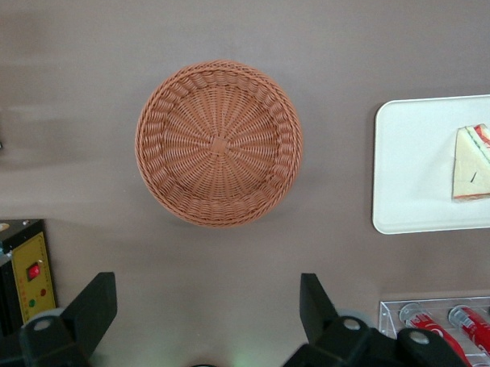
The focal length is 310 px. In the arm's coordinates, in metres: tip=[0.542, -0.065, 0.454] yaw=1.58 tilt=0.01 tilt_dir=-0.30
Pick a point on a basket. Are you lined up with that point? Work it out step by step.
Basket: at (218, 139)
Spot straight below the gripper: (226, 164)
Error right in the picture ≈ -0.016 m
Error up in the picture ≈ 0.049 m
Picture right, in the arm's axes = (cos(yaw), sin(yaw)) = (cos(1.58), sin(1.58)) = (-0.009, 1.000)
Picture up, in the arm's axes = (-sin(yaw), cos(yaw)) = (-1.000, -0.009)
Move = error right × picture right + error up × picture up = -0.016 × (-0.009, 1.000) + 0.049 × (-1.000, -0.009) = (-0.049, -0.016) m
New position = tip + move = (0.542, -0.065) + (-0.049, -0.016) = (0.493, -0.081) m
Distance to move = √((-0.049)² + (-0.016)²) = 0.052 m
Lined up (within 0.02 m)? 0.052 ≥ 0.02, so no
